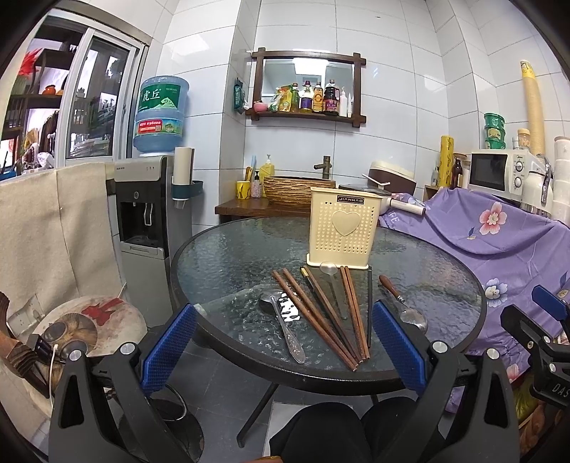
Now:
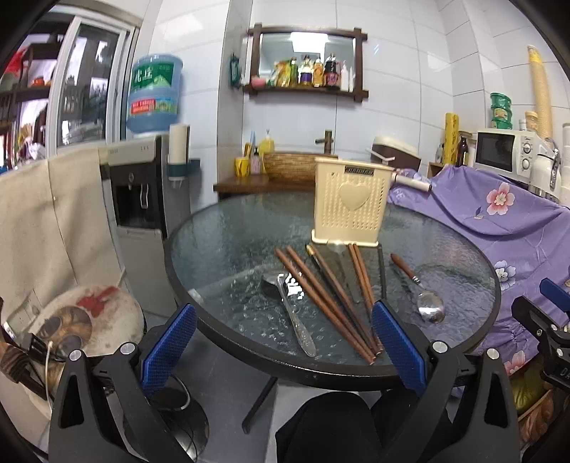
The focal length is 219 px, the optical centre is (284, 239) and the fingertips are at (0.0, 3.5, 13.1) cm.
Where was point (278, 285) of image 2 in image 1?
[272, 303]
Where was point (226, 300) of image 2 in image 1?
[227, 314]
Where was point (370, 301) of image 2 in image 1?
[356, 317]
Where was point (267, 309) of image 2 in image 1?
[264, 322]
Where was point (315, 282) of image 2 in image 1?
[308, 300]
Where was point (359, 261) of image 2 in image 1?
[349, 282]
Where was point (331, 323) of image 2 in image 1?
[320, 336]
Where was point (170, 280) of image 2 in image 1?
[176, 294]
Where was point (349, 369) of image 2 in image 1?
[335, 374]
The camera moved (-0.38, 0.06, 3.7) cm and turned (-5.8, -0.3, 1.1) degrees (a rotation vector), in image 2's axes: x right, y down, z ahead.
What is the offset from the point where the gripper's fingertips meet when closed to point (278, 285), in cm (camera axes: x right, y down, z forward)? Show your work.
In image 1: (272, 303)
Lens distortion: small
Without the rotation = (272, 303) rotated by (5.8, 0.3, -1.1) degrees = (274, 280)
Parallax in y = 280 − 285 = -5 px, too small to triangulate
Depth ≈ 29.0 cm
Right of the camera = (x − centre x) × depth ÷ focal length = (278 − 284) × 29.0 ÷ 219 = -0.8 cm
Down from the camera = (y − centre y) × depth ÷ focal length = (285 − 239) × 29.0 ÷ 219 = 6.1 cm
Offset = (right, down, depth) − fingertips = (-0.8, 6.1, 29.0) − (0.0, 3.5, 13.1) = (-0.8, 2.6, 15.9) cm
Would closing now pinch that exact spot? no
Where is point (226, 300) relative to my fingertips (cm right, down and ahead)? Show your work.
In image 1: (227, 314)
Lens distortion: small
Without the rotation = (227, 314) rotated by (5.8, 0.3, -1.1) degrees = (231, 291)
Parallax in y = 291 − 300 = -9 px, too small to triangulate
Depth ≈ 25.9 cm
Right of the camera ≈ -7.2 cm
Down from the camera ≈ 7.5 cm
Offset = (right, down, depth) − fingertips = (-7.2, 7.5, 25.9) − (0.0, 3.5, 13.1) = (-7.2, 4.0, 12.8) cm
Would closing now pinch that exact spot? no
